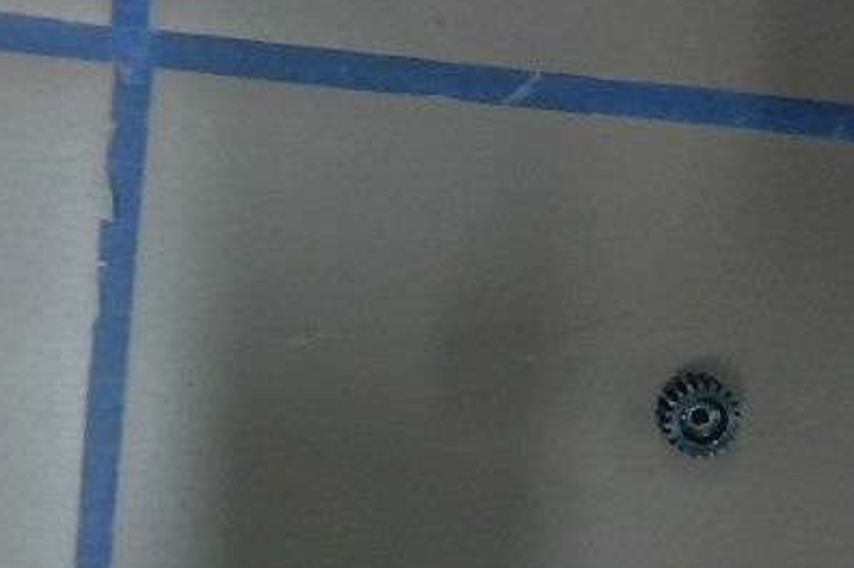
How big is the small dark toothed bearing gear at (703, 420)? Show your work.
Real size ~ 2.4 cm
Opposite edges: (666, 383), (727, 444)
Size in the image = sqrt((727 - 666)**2 + (444 - 383)**2) = 86 px
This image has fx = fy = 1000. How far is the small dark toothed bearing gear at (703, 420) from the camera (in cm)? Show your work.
Distance = focal length * real size / size in the image = 1000 * 2.4 / 86 = 27.9 cm
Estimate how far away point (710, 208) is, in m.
0.258
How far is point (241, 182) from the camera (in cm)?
25.3
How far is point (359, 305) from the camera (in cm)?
25.8
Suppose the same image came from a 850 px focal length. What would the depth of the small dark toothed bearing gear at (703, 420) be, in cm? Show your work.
Distance = focal length * real size / size in the image = 850 * 2.4 / 86 = 23.7 cm
